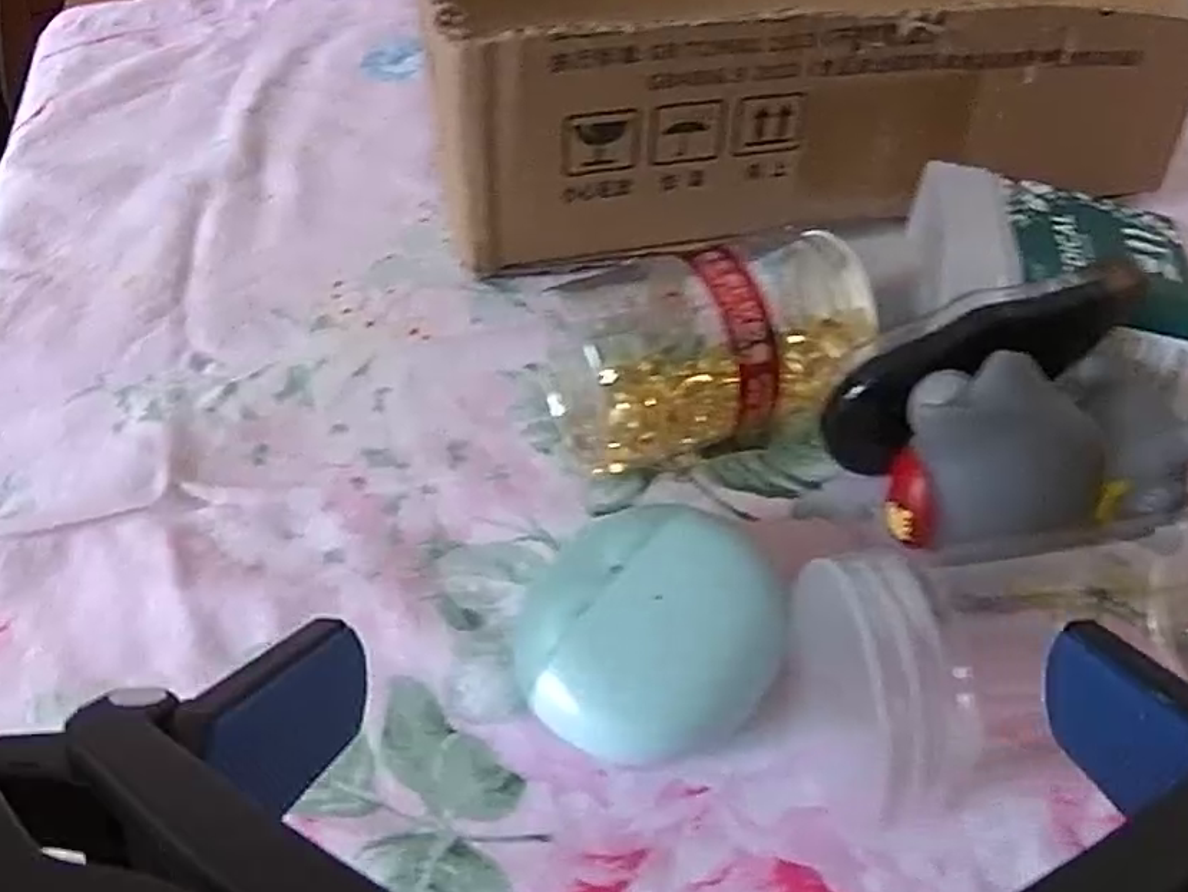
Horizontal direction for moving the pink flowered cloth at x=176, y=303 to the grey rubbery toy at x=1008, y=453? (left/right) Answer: Right
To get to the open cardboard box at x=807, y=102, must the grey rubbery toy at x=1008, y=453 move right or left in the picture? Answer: Left
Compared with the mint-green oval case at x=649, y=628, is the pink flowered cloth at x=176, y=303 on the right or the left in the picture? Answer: Left
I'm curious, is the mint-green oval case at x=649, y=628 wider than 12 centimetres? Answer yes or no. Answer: No
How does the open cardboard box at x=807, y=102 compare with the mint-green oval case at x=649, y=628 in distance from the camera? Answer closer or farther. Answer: Farther
